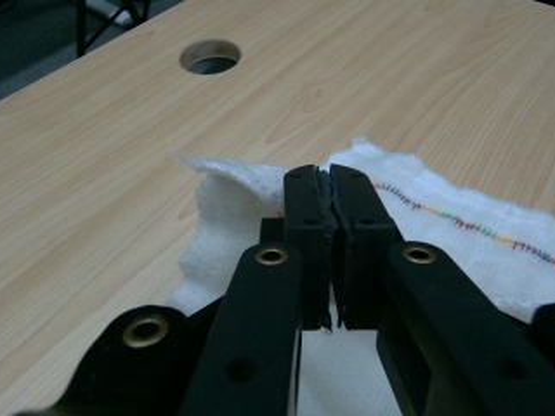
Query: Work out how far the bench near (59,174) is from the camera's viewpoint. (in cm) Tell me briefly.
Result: Seen from the camera, the bench near (59,174) lies at a depth of 24.1 centimeters.
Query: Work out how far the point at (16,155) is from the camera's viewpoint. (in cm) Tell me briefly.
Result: Seen from the camera, the point at (16,155) lies at a depth of 25.2 centimeters.
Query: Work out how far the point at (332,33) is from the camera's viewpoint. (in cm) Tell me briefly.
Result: Seen from the camera, the point at (332,33) lies at a depth of 32.3 centimeters.
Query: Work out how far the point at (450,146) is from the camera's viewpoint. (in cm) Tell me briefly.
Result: Seen from the camera, the point at (450,146) lies at a depth of 24.2 centimeters.
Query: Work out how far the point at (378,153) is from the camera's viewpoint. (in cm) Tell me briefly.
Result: Seen from the camera, the point at (378,153) lies at a depth of 23.7 centimeters.
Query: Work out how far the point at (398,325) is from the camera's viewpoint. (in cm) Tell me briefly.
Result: Seen from the camera, the point at (398,325) lies at a depth of 7.5 centimeters.
